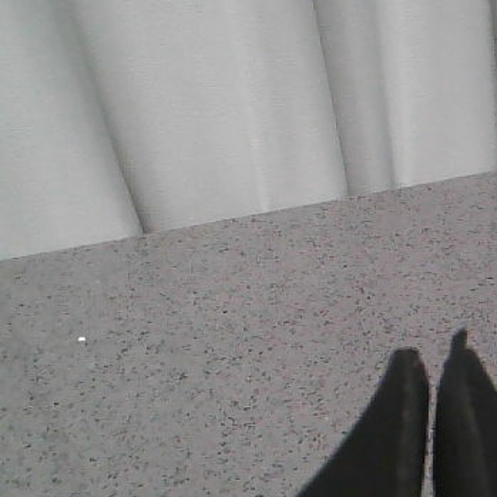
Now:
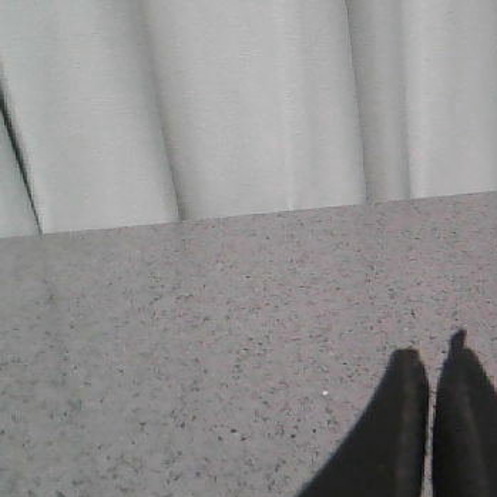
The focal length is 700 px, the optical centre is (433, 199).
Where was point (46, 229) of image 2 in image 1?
out of view
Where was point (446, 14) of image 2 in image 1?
out of view
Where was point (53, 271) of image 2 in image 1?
[3, 314]
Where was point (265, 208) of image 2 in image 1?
[236, 210]
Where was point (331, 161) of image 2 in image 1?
[305, 158]
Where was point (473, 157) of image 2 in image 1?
[462, 138]
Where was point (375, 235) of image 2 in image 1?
[361, 243]
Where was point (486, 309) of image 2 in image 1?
[491, 341]
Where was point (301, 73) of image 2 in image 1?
[264, 67]
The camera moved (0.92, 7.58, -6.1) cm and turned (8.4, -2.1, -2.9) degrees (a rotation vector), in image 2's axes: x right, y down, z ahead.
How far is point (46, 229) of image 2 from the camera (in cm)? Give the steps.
Same point in image 1: out of view, so can't triangulate
Depth: about 57.2 cm
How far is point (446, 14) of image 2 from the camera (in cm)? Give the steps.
Same point in image 1: out of view, so can't triangulate
Depth: about 57.9 cm
